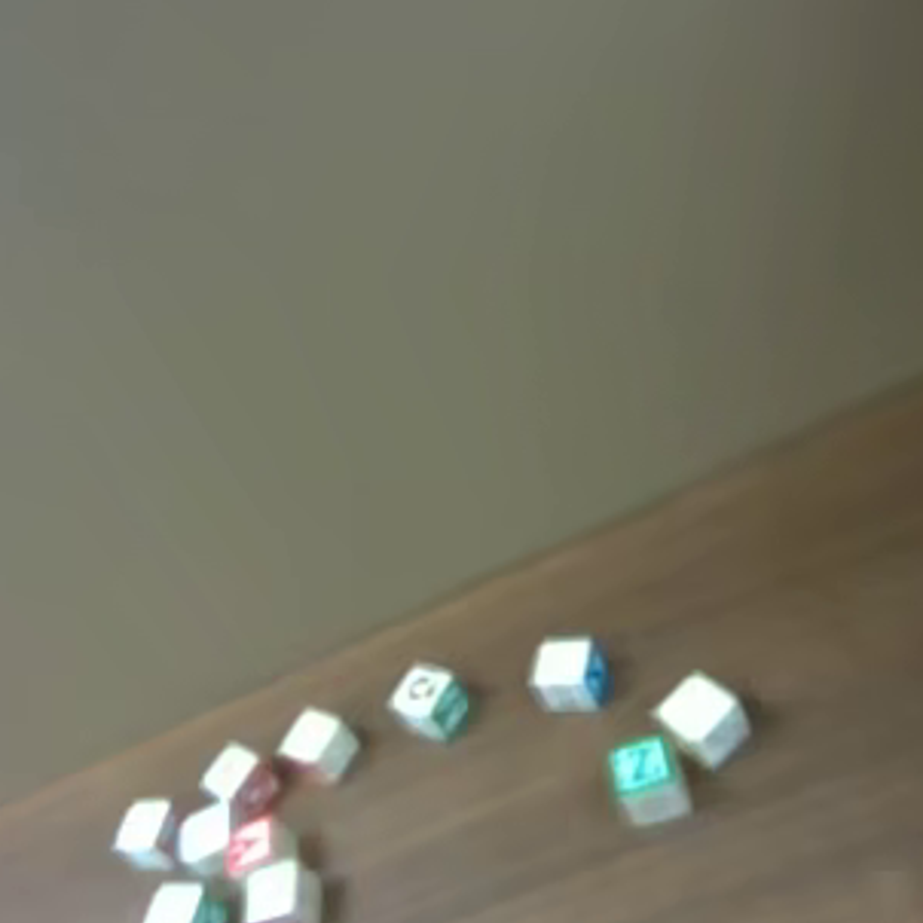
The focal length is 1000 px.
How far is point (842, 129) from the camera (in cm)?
56.3
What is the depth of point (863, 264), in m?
0.614
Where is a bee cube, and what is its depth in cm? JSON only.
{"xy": [646, 777], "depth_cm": 49.7}
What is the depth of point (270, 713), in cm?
69.2
